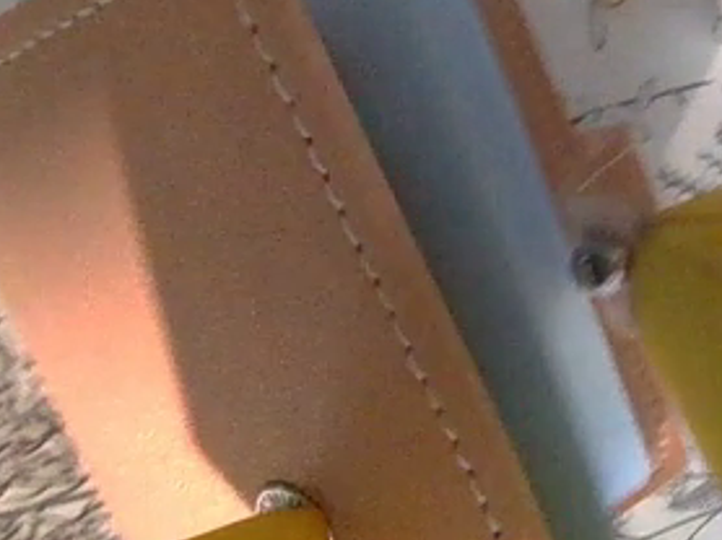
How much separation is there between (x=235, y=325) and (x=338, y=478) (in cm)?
1.7

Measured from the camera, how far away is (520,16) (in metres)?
0.166

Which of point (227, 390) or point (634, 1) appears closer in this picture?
point (227, 390)

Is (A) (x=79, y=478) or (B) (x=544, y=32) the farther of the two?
(B) (x=544, y=32)

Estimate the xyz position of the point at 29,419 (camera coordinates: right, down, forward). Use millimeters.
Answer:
(-42, 19, 140)

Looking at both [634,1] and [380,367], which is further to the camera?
[634,1]

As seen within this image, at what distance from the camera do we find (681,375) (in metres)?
0.125

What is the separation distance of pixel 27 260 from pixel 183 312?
0.026 metres

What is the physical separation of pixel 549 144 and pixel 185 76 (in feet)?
0.293

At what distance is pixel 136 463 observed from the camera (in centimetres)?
11.9

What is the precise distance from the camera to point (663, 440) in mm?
181

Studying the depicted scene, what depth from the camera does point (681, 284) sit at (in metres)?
0.121

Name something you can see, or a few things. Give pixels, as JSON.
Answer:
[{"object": "blue card", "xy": [471, 208]}]

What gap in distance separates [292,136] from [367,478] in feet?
0.102

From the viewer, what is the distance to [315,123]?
86mm

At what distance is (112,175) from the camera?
0.103 metres

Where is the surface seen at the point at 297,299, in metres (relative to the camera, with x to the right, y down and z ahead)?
(-0.005, 0.002, 0.092)

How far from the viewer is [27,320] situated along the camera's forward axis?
125 mm
